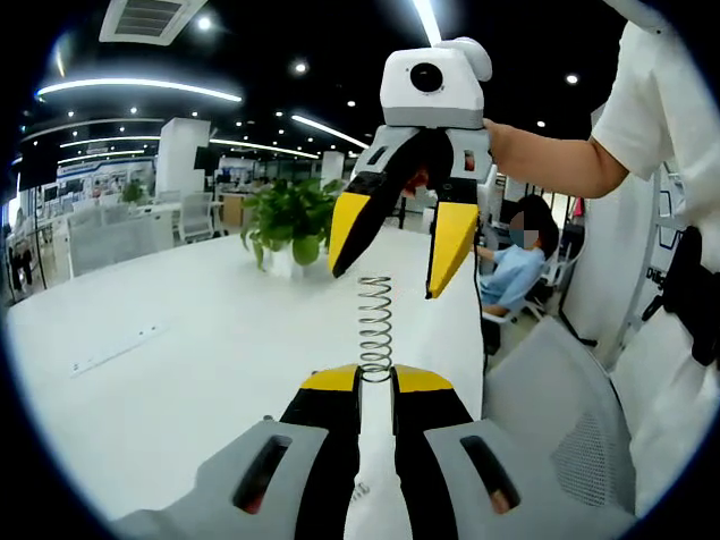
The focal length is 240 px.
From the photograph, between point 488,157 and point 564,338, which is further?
point 564,338

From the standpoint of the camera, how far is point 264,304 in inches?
21.49

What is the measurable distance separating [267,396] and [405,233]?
155.5 centimetres

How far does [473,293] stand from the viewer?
2.472 feet

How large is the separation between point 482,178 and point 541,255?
1041mm

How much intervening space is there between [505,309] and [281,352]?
953 mm

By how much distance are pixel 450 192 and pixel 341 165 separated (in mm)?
6073

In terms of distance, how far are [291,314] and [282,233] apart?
22.0 centimetres

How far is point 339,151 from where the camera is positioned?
566.6 centimetres

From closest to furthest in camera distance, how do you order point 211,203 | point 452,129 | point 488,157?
point 488,157
point 452,129
point 211,203

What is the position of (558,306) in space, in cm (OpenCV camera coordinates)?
(260.4, 51.5, 233.8)

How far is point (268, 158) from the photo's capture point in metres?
5.576

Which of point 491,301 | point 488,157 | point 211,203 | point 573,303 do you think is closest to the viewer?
point 488,157

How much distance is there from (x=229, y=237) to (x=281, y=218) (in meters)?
0.678

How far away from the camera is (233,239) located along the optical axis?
106.6 centimetres

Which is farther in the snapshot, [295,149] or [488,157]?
[295,149]

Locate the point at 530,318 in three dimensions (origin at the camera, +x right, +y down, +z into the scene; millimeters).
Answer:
(1925, 568, 2194)

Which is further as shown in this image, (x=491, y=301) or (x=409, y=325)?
(x=491, y=301)

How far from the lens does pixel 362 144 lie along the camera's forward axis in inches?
213.14

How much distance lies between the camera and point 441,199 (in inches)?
4.59

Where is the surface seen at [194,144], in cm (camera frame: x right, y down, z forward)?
(-382.5, -280.0, 394.8)

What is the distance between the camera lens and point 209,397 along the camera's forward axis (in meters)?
0.262

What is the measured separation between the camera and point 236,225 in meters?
4.103
